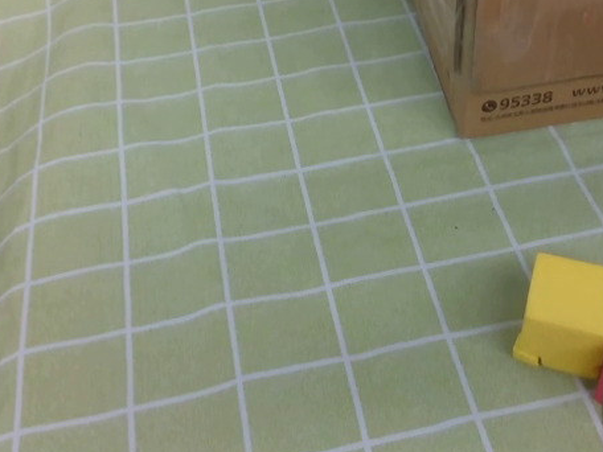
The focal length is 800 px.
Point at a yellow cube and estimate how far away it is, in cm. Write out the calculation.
Location: (567, 313)
Endpoints: (555, 370), (582, 262)
Apparent size = √((582 - 555)² + (370 - 262)²) = 111 px
Real size ≈ 5.1 cm
Distance = focal length × real size / apparent size = 800 × 5.1 / 111 = 36.8 cm
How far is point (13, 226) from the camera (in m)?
0.452
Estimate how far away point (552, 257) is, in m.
0.373
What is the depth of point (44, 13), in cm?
58.9
